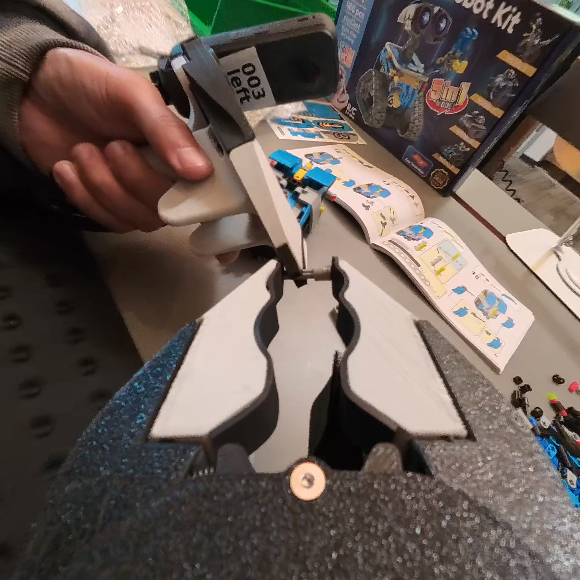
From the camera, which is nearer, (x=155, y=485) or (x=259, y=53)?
(x=155, y=485)

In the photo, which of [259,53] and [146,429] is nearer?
[146,429]

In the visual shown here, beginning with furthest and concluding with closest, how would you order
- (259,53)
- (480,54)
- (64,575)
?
(480,54) → (259,53) → (64,575)

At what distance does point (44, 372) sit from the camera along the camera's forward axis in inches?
6.47

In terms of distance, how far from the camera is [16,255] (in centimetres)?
19.8

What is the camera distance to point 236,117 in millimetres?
139

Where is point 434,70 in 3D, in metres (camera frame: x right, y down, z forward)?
(0.203, -0.304, 0.397)

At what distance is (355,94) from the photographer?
0.506m

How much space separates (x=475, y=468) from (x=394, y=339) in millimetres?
37

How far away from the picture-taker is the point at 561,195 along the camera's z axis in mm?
2733

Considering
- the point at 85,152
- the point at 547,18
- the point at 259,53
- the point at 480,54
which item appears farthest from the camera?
the point at 480,54

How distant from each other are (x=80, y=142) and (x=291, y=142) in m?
0.303

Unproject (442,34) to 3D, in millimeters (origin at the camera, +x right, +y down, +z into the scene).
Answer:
(201, -332, 372)

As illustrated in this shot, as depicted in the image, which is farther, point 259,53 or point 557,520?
point 259,53

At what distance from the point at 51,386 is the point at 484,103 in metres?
0.518

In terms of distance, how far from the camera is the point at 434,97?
411 millimetres

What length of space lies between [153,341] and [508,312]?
37.1 cm

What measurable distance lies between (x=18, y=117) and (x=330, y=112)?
1.560 ft

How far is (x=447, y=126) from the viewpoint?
413mm

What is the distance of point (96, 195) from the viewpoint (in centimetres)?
17.7

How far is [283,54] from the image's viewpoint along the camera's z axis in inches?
7.65

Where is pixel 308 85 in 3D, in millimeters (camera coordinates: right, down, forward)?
(15, -145, 210)

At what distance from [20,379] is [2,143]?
13.3 cm
